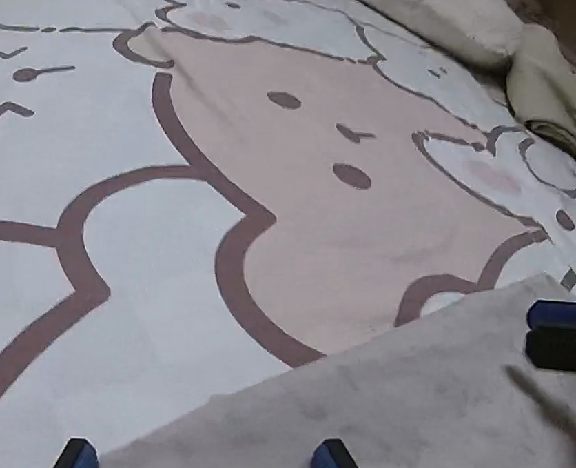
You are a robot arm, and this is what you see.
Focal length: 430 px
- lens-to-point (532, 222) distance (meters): 0.312
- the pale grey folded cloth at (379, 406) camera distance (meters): 0.133
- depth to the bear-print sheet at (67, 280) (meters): 0.138
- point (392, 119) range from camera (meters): 0.335
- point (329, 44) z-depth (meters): 0.431
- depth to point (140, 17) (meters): 0.344
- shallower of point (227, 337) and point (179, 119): point (227, 337)
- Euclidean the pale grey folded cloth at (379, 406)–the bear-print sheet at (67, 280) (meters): 0.120
